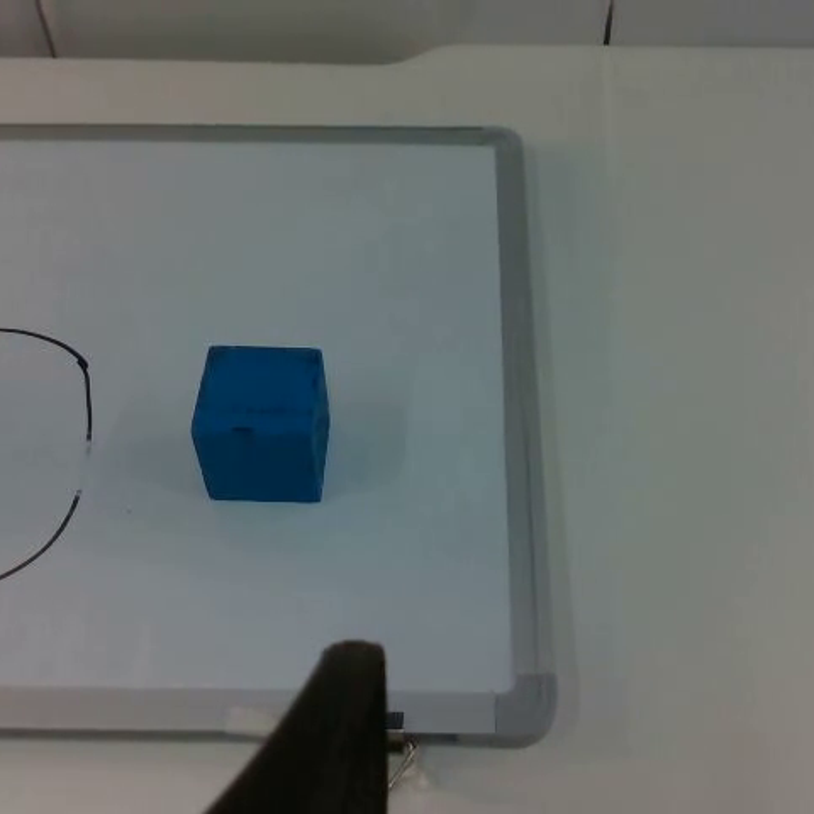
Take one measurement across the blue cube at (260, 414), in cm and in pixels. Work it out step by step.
Physical span ≈ 6.7 cm
Edges: (260, 348), (260, 501)
Span in the image = 501 - 348 = 153 px
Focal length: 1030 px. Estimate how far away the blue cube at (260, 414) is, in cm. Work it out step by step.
Distance = focal length * physical span / span in the image = 1030 * 6.7 / 153 = 45.1 cm
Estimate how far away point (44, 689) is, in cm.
40.5
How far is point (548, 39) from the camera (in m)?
0.728
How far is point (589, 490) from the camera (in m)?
0.467
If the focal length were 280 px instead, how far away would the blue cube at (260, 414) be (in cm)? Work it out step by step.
Distance = focal length * physical span / span in the image = 280 * 6.7 / 153 = 12.3 cm
